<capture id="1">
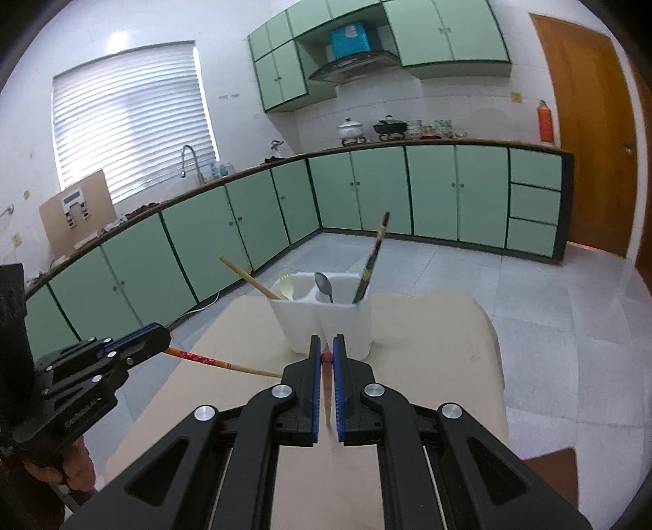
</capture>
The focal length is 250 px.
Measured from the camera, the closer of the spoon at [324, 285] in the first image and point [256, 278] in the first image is the spoon at [324, 285] in the first image.
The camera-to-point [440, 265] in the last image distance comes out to 1.53 m.
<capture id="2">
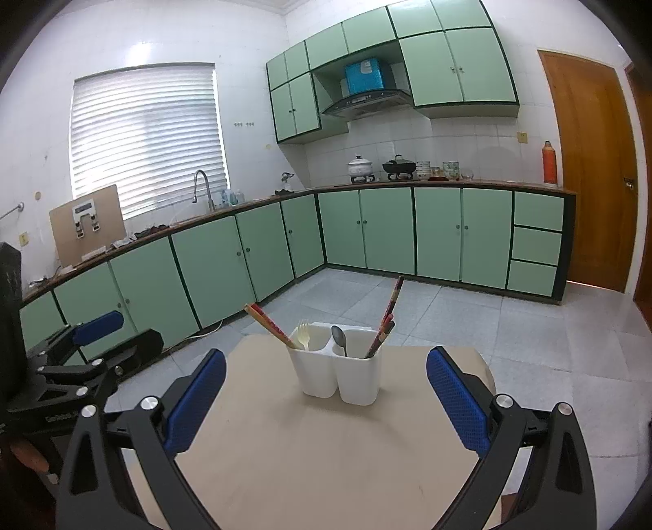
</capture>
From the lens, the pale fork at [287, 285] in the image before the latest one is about 0.41 m away.
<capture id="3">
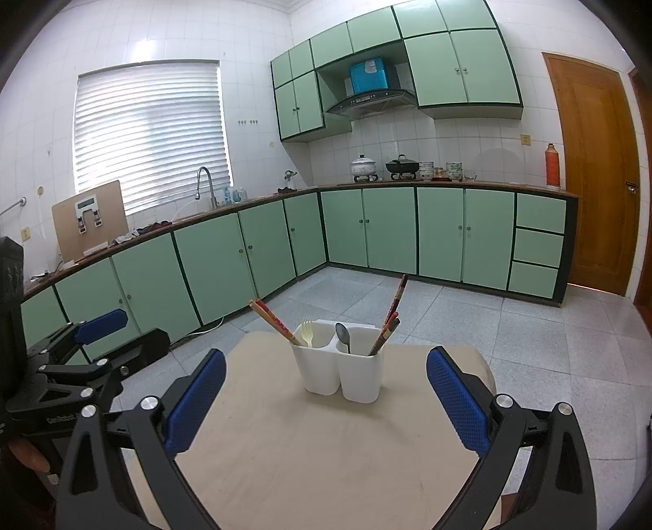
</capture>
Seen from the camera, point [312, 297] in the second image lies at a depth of 1.98 m.
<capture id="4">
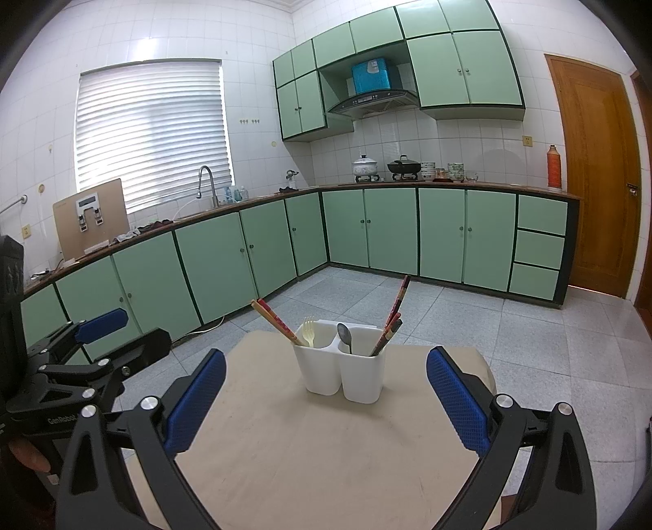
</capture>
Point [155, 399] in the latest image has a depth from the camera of 0.07 m.
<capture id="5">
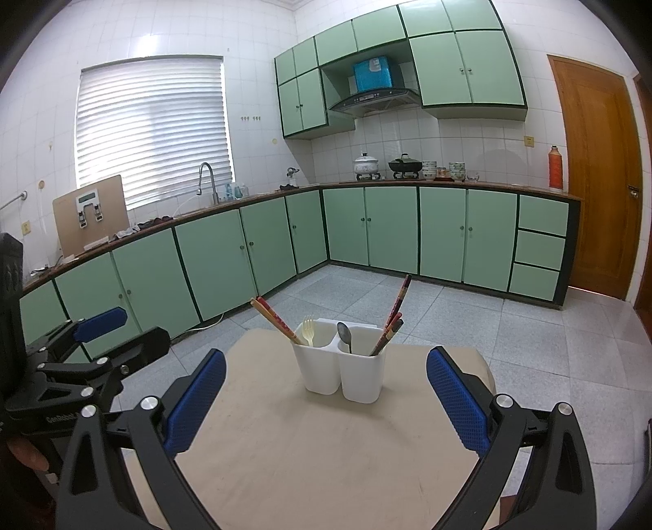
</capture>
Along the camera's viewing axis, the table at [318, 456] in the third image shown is 0.31 m out.
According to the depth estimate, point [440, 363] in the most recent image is 0.10 m from the camera.
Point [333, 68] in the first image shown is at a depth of 1.52 m.
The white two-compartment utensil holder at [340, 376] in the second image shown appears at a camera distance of 0.38 m.
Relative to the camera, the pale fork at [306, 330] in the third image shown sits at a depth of 0.43 m.
